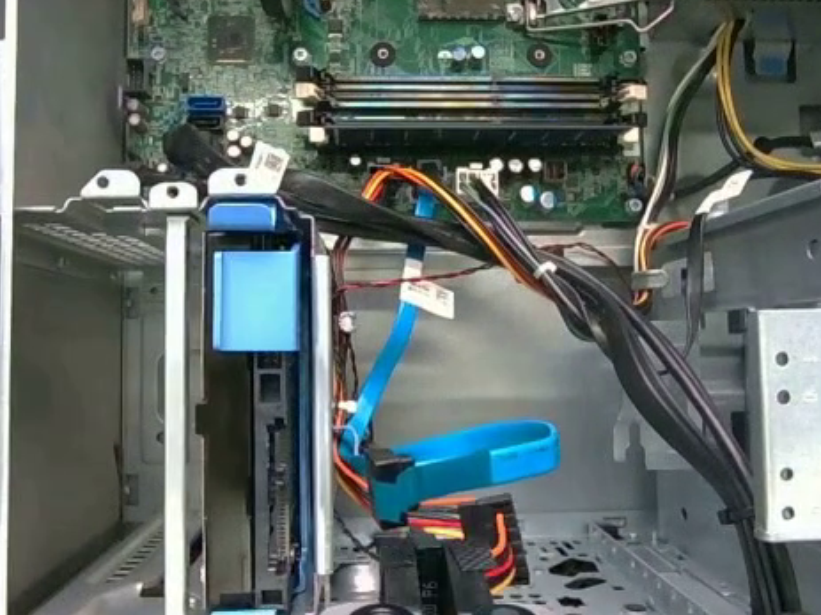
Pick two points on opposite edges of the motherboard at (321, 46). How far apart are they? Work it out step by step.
Real span: about 24.3 cm
Edges: (128, 46), (641, 46)
Span in pixels = 641 - 128 = 513 px
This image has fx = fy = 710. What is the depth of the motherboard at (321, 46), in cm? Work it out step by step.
Depth = focal length * real span / span in pixels = 710 * 24.3 / 513 = 33.6 cm
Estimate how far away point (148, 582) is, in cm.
22.3
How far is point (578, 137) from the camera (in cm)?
31.3
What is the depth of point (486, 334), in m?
0.347
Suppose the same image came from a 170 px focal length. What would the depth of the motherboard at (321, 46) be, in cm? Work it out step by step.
Depth = focal length * real span / span in pixels = 170 * 24.3 / 513 = 8.1 cm
